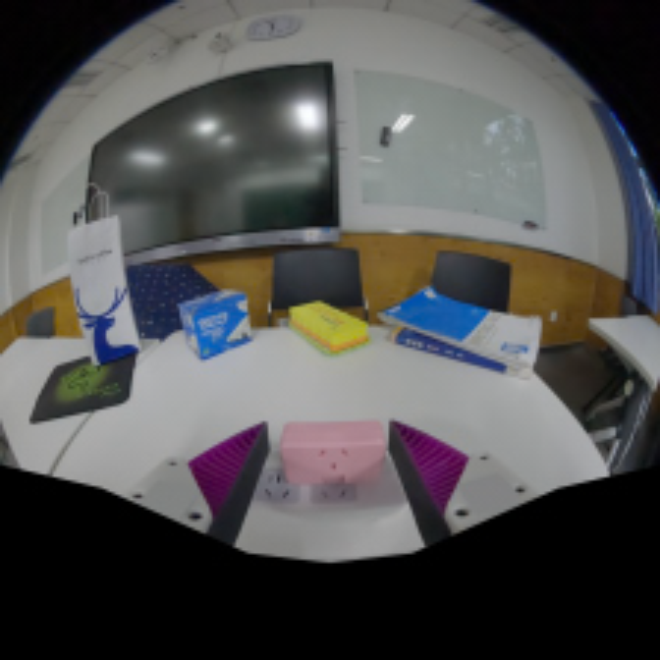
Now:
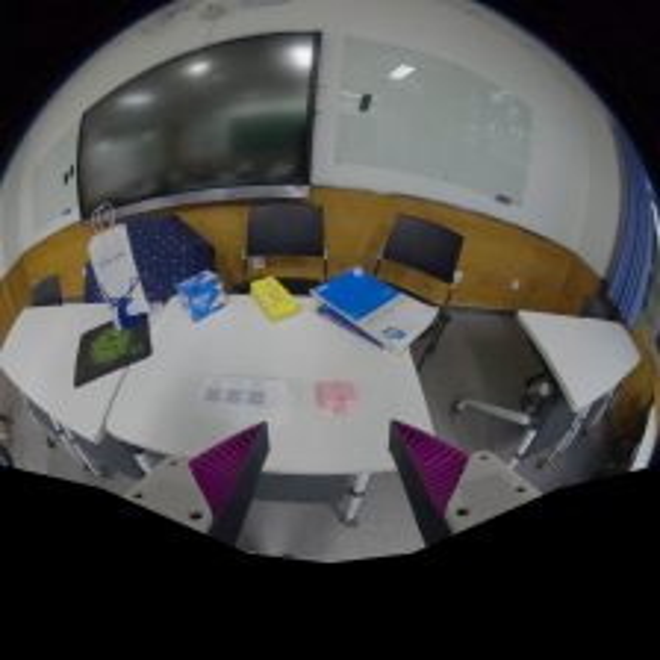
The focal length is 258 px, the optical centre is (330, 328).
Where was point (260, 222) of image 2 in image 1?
[288, 269]
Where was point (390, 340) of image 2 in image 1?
[517, 356]
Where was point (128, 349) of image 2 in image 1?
[99, 389]
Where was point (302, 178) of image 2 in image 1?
[330, 220]
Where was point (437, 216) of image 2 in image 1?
[473, 254]
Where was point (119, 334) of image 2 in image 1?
[94, 370]
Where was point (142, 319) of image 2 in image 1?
[129, 355]
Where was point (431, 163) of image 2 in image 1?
[459, 196]
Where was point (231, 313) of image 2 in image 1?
[261, 348]
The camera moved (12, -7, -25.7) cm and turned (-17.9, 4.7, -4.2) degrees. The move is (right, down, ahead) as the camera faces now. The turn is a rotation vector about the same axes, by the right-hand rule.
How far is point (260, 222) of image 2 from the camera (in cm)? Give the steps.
Match in image 1: (288, 269)
Lens distortion: too large to triangulate
Depth by eye ≈ 128.8 cm
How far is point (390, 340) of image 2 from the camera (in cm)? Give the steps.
Match in image 1: (517, 356)
Lens distortion: too large to triangulate
Depth by eye ≈ 60.4 cm
